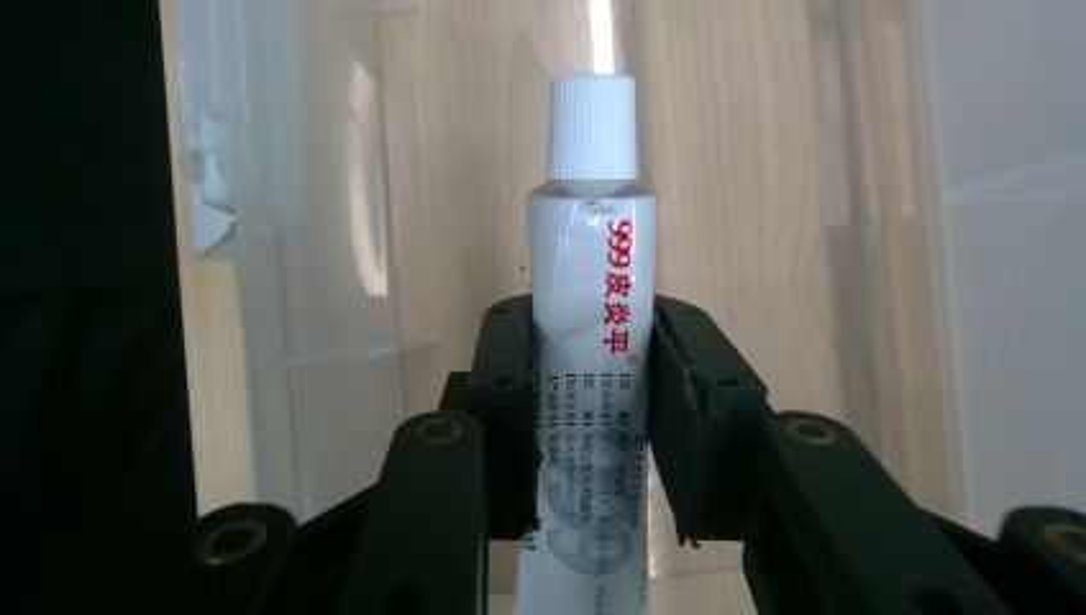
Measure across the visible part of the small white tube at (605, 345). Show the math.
Actual size ≈ 1.8 cm
Edge pixels: (542, 344), (649, 346)
Apparent size = sqrt((649 - 542)^2 + (346 - 344)^2) = 107 px
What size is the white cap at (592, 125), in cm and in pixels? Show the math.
Actual size ≈ 1.6 cm
Edge pixels: (592, 75), (592, 178)
Apparent size = 178 - 75 = 103 px
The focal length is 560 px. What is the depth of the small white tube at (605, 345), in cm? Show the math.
Distance from the camera = focal length * actual size / apparent size = 560 * 1.8 / 107 = 9.4 cm
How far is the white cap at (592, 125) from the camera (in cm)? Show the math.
Distance from the camera = focal length * actual size / apparent size = 560 * 1.6 / 103 = 8.7 cm
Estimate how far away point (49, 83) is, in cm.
20.0
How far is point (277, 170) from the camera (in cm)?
19.8
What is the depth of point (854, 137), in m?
0.212
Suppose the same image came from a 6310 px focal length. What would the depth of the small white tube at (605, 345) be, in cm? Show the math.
Distance from the camera = focal length * actual size / apparent size = 6310 * 1.8 / 107 = 106.1 cm
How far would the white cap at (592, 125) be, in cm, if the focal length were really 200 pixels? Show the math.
Distance from the camera = focal length * actual size / apparent size = 200 * 1.6 / 103 = 3.1 cm
